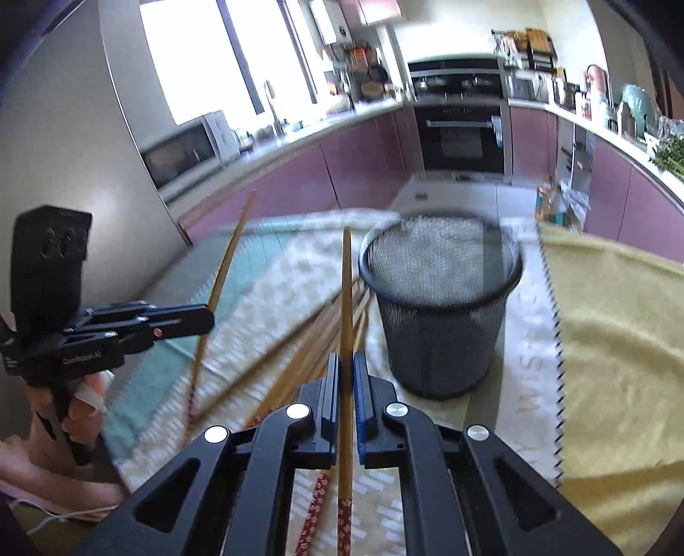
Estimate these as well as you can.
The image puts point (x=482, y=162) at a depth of 1.8 m.
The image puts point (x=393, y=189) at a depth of 1.8 m.
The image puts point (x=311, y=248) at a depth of 0.4 m.
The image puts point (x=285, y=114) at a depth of 1.4 m.
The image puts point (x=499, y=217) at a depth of 1.5 m.
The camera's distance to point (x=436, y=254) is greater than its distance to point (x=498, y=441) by 0.1 m.
